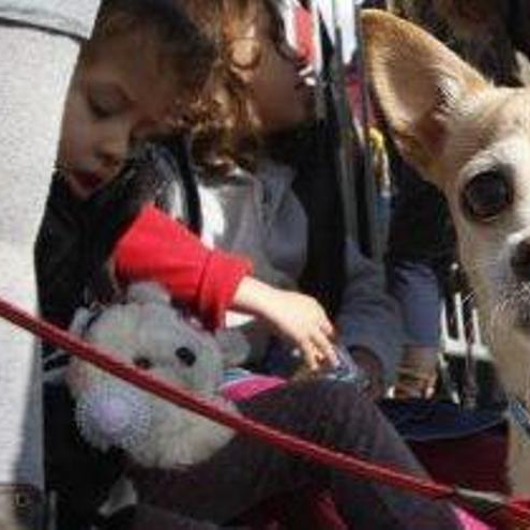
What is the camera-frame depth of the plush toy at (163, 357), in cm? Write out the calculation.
Edges: (157, 284), (158, 468)
Physical size parallel to the image plane ≈ 29.0 cm
Size in pixels = √((158 - 157)² + (468 - 284)²) = 184 px
Focal length ≈ 1470 px
Depth = focal length · physical size / size in pixels = 1470 · 29.0 / 184 = 231.7 cm
